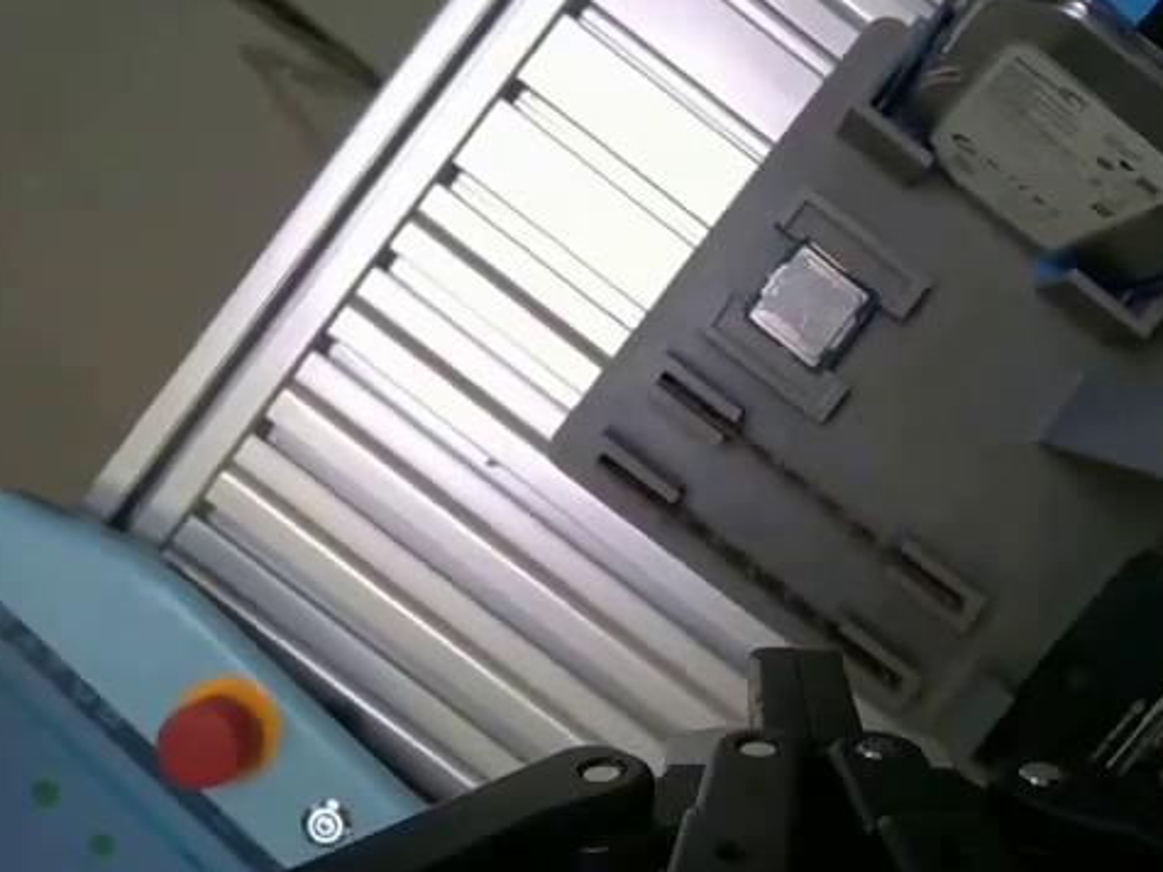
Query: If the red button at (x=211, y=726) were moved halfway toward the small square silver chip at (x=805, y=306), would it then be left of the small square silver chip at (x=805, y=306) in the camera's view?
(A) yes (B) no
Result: A
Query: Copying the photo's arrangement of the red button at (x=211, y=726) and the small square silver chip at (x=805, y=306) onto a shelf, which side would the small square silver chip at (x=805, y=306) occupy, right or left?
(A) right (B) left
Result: A
